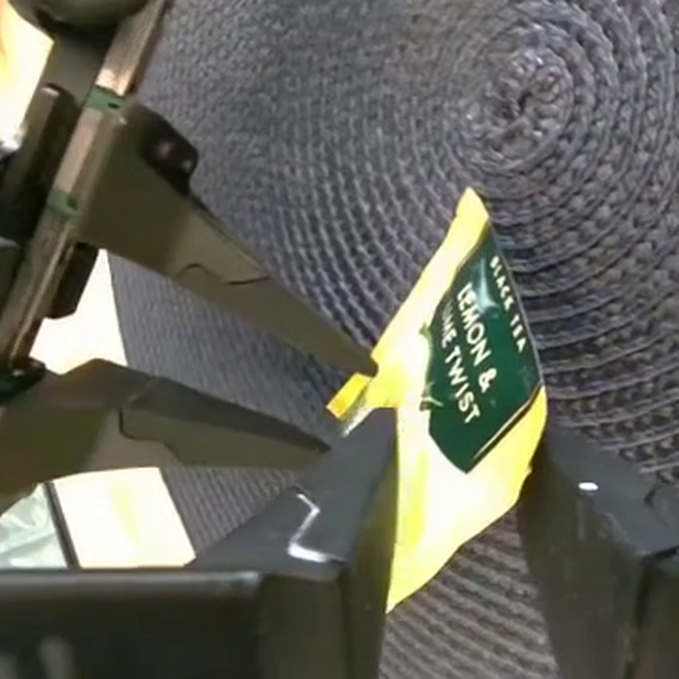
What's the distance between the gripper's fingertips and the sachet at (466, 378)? 12 mm in a straight line.
